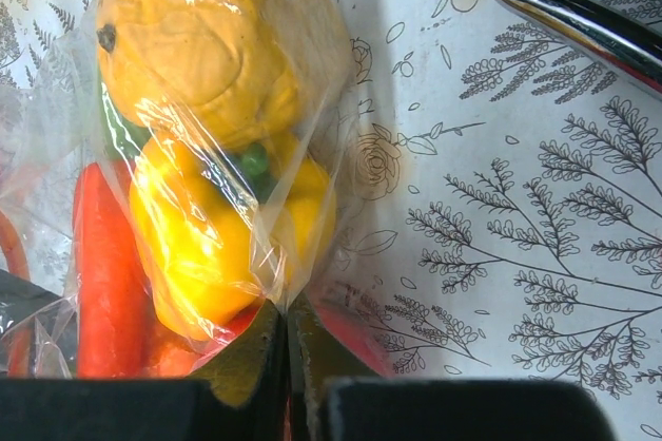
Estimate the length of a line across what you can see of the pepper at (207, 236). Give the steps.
Actual size ≈ 6.5 cm
Edge pixels: (140, 237), (332, 235)
Size in pixels = √((332 - 140)² + (237 - 235)²) = 192 px
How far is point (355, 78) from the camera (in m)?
0.177
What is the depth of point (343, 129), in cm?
18.4
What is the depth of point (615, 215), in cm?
13.2
